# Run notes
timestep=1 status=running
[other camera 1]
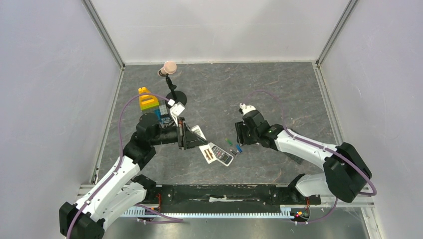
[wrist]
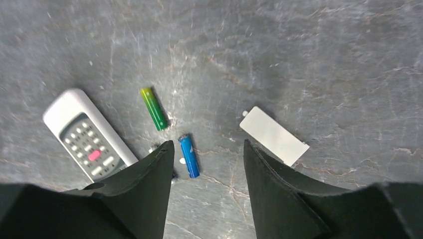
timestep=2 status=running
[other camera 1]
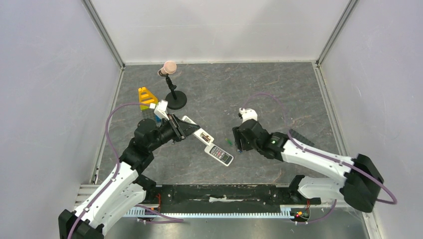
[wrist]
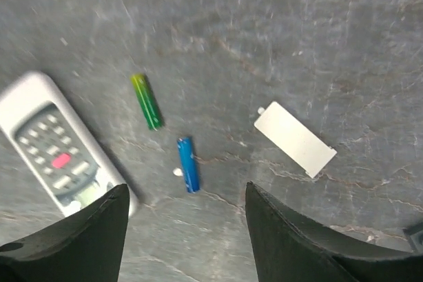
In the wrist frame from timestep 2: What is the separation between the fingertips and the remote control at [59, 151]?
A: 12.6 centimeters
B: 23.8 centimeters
A: 12.6 centimeters
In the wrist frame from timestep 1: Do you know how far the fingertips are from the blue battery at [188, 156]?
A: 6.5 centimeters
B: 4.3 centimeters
A: 6.5 centimeters
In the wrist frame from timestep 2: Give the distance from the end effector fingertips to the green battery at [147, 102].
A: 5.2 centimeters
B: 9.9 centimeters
B: 9.9 centimeters
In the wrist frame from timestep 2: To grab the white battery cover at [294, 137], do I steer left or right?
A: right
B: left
A: right
